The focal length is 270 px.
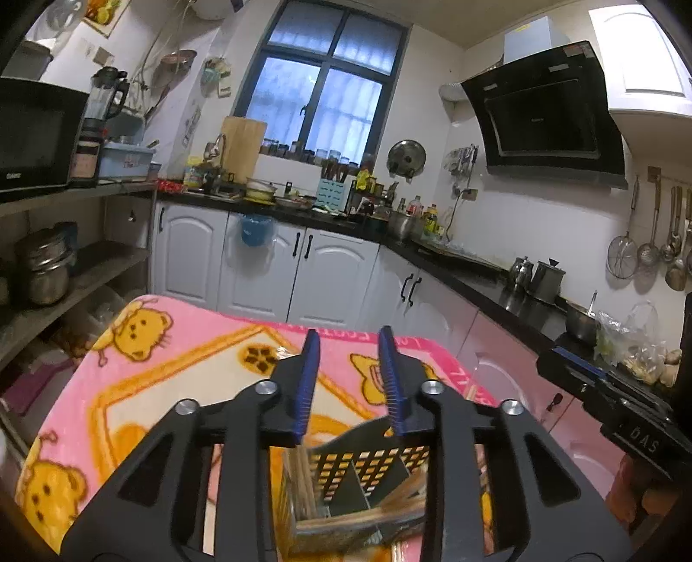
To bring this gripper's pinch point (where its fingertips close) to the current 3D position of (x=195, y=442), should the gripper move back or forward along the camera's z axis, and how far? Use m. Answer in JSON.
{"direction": "back", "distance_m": 0.075}

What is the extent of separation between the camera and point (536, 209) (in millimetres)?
1043

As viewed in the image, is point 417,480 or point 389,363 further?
point 417,480

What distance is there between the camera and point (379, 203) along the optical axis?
1.831m

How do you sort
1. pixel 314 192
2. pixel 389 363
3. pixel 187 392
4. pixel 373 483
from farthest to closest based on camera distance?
pixel 314 192, pixel 187 392, pixel 373 483, pixel 389 363

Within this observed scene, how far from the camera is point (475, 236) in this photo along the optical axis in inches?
57.73

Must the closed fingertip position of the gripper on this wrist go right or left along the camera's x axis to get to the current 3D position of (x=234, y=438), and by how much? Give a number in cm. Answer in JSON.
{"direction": "left", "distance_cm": 2.9}

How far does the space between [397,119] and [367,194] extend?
670 mm

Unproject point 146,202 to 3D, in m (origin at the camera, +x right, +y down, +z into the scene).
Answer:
(-1.015, -0.374, 1.045)

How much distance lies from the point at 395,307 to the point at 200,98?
1815 mm

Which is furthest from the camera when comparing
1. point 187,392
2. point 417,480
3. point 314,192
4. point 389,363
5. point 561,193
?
point 314,192

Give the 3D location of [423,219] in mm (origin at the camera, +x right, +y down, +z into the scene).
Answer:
(464, -332, 1523)

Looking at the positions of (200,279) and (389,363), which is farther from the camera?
(200,279)

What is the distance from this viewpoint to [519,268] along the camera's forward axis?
0.927 metres

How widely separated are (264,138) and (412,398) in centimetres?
200.7

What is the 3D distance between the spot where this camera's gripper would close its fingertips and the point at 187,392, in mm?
327

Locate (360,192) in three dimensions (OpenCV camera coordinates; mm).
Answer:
(102, -574, 1786)

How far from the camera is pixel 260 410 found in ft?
0.227

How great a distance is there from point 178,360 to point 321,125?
190.8 centimetres

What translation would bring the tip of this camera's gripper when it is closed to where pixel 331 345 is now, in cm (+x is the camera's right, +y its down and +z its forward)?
(-3.0, 11.8, 44.1)

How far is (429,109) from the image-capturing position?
1767 millimetres

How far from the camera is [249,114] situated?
64.71 inches

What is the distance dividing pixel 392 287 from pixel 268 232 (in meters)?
0.646

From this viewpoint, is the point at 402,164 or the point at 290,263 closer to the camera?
the point at 290,263

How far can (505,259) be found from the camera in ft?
3.974

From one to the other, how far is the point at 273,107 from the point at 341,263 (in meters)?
1.330

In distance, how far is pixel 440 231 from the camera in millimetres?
1662
